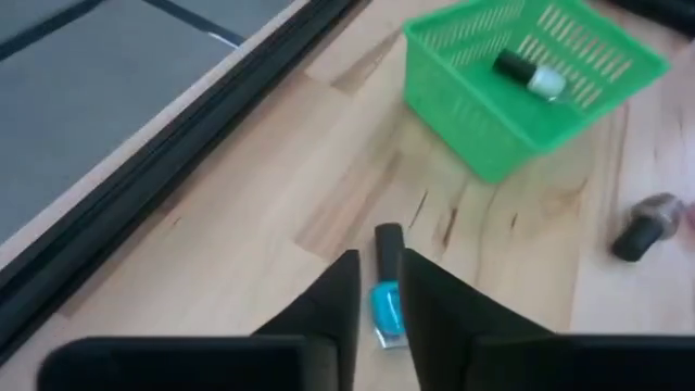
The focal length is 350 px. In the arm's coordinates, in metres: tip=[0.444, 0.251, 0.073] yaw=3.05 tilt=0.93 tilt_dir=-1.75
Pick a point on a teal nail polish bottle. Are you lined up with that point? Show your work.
Teal nail polish bottle: at (388, 307)
Going straight down, the gripper lands at: (351, 322)
Error right in the picture ≈ 0.018 m
Error up in the picture ≈ 0.005 m
Picture right, in the arm's axes = (cos(yaw), sin(yaw)) = (cos(3.05), sin(3.05)) = (-0.996, 0.091)
Picture up, in the arm's axes = (-sin(yaw), cos(yaw)) = (-0.091, -0.996)
Move = error right · picture right + error up · picture up = 0.018 · (-0.996, 0.091) + 0.005 · (-0.091, -0.996) = (-0.018, -0.003) m
New position = tip + move = (0.444, 0.251) + (-0.018, -0.003) = (0.426, 0.248) m
Distance to move = √((-0.018)² + (-0.003)²) = 0.018 m
Lined up (within 0.02 m)? 0.018 < 0.02, so yes
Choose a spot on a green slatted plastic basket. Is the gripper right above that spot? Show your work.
Green slatted plastic basket: at (478, 121)
Going straight down, the gripper lands at: (351, 322)
Error right in the picture ≈ 0.068 m
Error up in the picture ≈ 0.103 m
Picture right, in the arm's axes = (cos(yaw), sin(yaw)) = (cos(3.05), sin(3.05)) = (-0.996, 0.091)
Picture up, in the arm's axes = (-sin(yaw), cos(yaw)) = (-0.091, -0.996)
Move = error right · picture right + error up · picture up = 0.068 · (-0.996, 0.091) + 0.103 · (-0.091, -0.996) = (-0.077, -0.096) m
New position = tip + move = (0.444, 0.251) + (-0.077, -0.096) = (0.367, 0.155) m
Distance to move = √((-0.077)² + (-0.096)²) = 0.123 m
Lined up (within 0.02 m)? 0.123 ≥ 0.02, so no
